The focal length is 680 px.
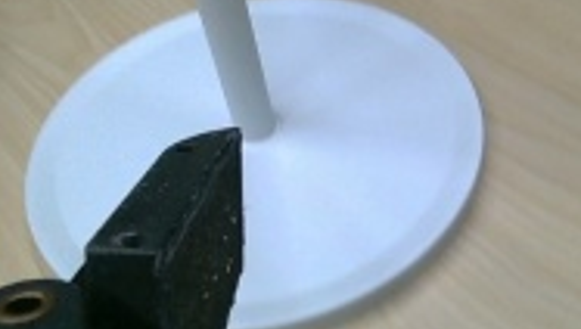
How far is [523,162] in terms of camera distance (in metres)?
0.292

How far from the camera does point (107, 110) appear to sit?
34.0cm

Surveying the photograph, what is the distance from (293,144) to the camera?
307 millimetres

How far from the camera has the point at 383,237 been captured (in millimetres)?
267

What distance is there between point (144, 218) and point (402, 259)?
0.636ft

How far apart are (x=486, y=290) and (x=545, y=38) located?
0.157 m

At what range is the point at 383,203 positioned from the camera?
0.912ft

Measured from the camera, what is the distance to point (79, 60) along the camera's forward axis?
390 mm

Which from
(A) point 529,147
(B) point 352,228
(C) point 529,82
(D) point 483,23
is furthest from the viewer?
(D) point 483,23

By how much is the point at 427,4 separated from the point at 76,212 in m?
0.217

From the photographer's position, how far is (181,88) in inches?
13.50

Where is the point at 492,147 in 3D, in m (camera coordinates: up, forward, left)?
(0.008, 0.301, -0.092)

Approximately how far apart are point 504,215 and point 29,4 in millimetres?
322

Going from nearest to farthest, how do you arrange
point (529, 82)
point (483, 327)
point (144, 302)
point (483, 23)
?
point (144, 302)
point (483, 327)
point (529, 82)
point (483, 23)

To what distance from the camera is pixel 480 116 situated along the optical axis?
0.303 metres

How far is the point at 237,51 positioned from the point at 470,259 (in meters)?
0.125

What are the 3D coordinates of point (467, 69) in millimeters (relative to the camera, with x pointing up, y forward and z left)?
(48, 337, -91)

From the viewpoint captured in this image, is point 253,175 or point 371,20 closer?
point 253,175

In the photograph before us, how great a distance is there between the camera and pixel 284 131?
1.028 feet

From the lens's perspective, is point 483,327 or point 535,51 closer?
point 483,327

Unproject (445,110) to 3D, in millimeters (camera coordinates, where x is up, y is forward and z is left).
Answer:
(25, 308, -72)

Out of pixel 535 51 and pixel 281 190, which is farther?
pixel 535 51

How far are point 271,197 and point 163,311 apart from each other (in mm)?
218
